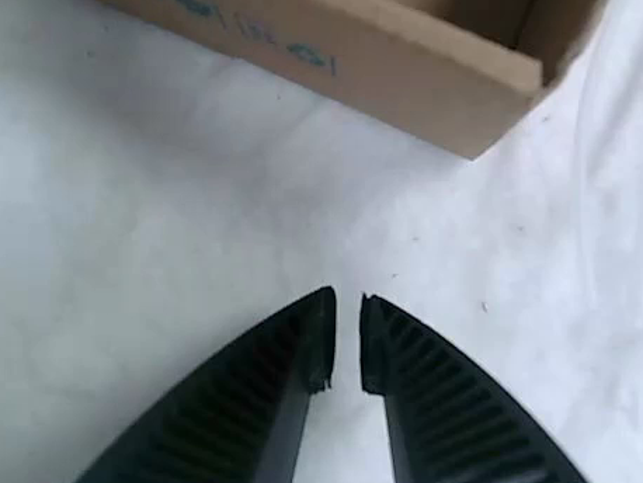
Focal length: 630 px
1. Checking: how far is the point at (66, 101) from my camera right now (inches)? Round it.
approximately 6 in
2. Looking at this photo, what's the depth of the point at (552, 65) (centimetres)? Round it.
approximately 10 cm
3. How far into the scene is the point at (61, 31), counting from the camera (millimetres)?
approximately 160 mm
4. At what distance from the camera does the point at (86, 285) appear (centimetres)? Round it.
approximately 15 cm
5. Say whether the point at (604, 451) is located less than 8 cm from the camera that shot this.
nope
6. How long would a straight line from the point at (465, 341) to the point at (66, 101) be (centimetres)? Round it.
approximately 11 cm
